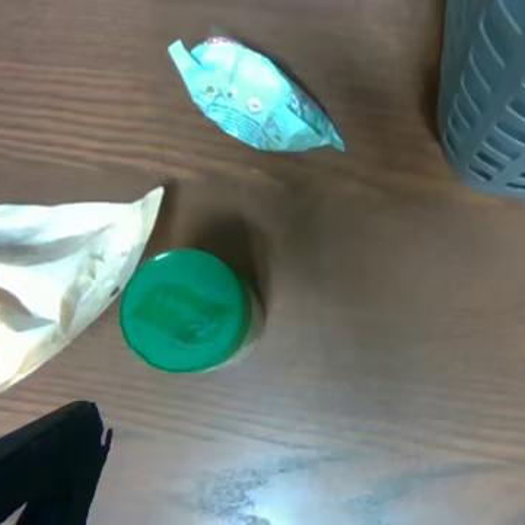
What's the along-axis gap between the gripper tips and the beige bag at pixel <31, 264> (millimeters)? Still 190 mm.
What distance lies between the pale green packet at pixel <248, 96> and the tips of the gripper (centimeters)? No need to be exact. Around 27 cm to the pale green packet at pixel <248, 96>.
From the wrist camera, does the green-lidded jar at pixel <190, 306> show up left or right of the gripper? I'm going with left.
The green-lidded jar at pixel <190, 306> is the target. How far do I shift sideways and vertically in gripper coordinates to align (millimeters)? The alignment correction needed for the green-lidded jar at pixel <190, 306> in the gripper's own frame is 75 mm to the left and 57 mm down.
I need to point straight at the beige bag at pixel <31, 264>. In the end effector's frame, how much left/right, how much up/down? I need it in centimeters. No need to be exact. The sideways and vertical offset from the gripper's axis to the beige bag at pixel <31, 264> is 19 cm to the left and 6 cm down.
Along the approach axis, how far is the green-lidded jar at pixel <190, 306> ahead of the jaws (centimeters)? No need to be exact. The green-lidded jar at pixel <190, 306>: 14 cm.
